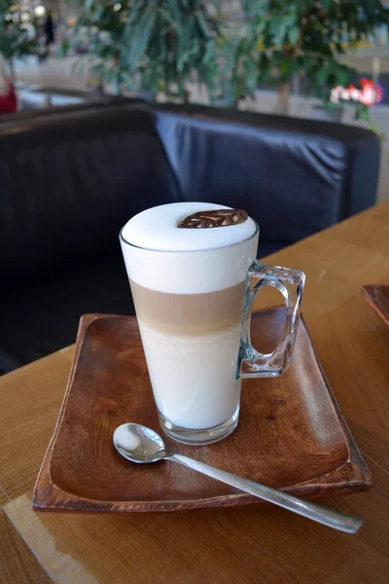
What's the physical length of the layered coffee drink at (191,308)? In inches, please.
It comes to about 5.3 in.
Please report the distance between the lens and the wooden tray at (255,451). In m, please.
I'd say 0.475 m.
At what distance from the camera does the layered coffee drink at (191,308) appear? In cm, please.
Its depth is about 45.4 cm.
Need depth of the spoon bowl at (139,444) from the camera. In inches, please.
Roughly 18.7 in.
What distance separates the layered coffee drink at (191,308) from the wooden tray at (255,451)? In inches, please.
3.7 in or so.
